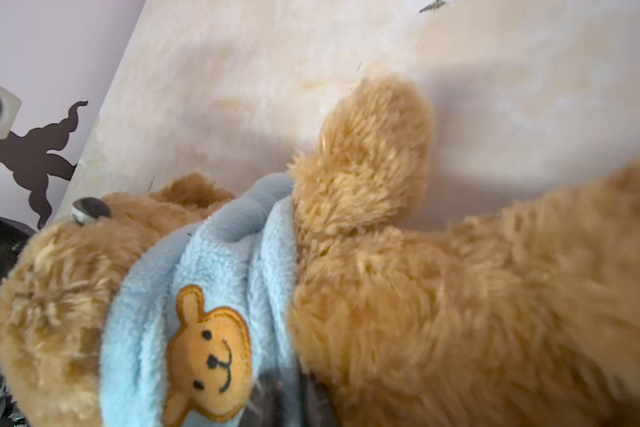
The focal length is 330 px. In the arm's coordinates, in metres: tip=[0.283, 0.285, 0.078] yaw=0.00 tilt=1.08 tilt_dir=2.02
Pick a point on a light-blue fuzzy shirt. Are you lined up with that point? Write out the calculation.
Light-blue fuzzy shirt: pixel (196, 330)
Going straight down, the gripper lands at: (381, 382)
Error right in the image ≈ -0.015 m
Error up in the image ≈ 0.015 m
Image right, in the arm's axes = (cos(yaw), sin(yaw)) = (cos(0.00), sin(0.00)) = (1.000, 0.000)
Image up, in the arm's axes = (-sin(yaw), cos(yaw)) = (0.000, 1.000)
Move = error right × image right + error up × image up = -0.015 × (1.000, 0.000) + 0.015 × (0.000, 1.000) = (-0.015, 0.015) m
Goal = tip + move = (0.283, 0.285) + (-0.015, 0.015) = (0.268, 0.300) m
Length of the move = √((-0.015)² + 0.015²) = 0.021 m
Lined up (within 0.02 m)? 0.021 ≥ 0.02, so no
